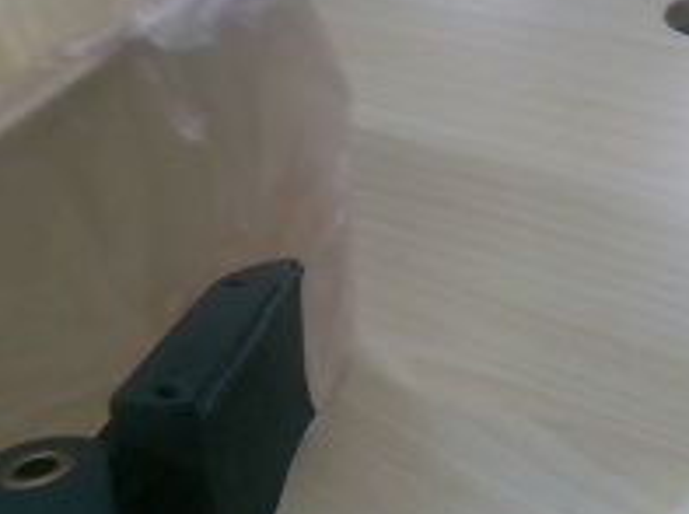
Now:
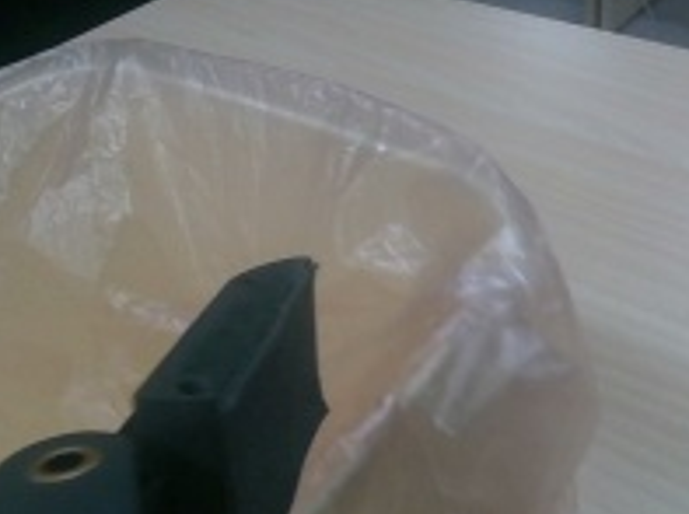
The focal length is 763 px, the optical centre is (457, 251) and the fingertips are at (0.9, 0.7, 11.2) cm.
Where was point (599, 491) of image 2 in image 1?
[432, 268]
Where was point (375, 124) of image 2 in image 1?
out of view
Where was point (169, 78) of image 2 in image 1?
out of view
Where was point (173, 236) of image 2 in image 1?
out of view
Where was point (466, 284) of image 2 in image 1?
out of view
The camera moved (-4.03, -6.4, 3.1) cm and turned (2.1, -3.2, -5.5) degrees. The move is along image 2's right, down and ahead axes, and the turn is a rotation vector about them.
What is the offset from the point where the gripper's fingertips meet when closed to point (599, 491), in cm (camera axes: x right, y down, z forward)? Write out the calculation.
In image 1: (432, 268)
Lens distortion: small
Corrected for the turn = (432, 268) rotated by (-2.1, 3.2, 5.5) degrees = (472, 296)
Disparity in y = 296 - 491 = -195 px
Pixels from centre = 296 - 251 = 45 px
Depth = (focal length · move down - pixels from centre · move ahead) / disparity = (763 · (-6.4) - 45 · 3.1) / (-195) = (-4883.2 - 139.5) / (-195) = -5022.7 / (-195) = 25.8 cm
Right of the camera = (x - centre x) · depth / focal length = (599 - 457) · 25.8 / 763 = 4.8 cm
Down from the camera = (y - centre y) · depth / focal length = (491 - 251) · 25.8 / 763 = 8.1 cm
Offset = (right, down, depth) - fingertips = (4.8, 8.1, 25.8) - (0.9, 0.7, 11.2) = (3.9, 7.4, 14.6) cm
Between the fingers? no
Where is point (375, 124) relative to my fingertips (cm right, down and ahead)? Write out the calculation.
In image 1: out of view, so can't triangulate
Estimated depth ≈ 16.9 cm
Right of the camera = (x - centre x) · depth / focal length = (375 - 457) · 16.9 / 763 = -1.8 cm
Down from the camera = (y - centre y) · depth / focal length = (124 - 251) · 16.9 / 763 = -2.8 cm
Offset = (right, down, depth) - fingertips = (-1.8, -2.8, 16.9) - (0.9, 0.7, 11.2) = (-2.7, -3.5, 5.7) cm
Between the fingers? no
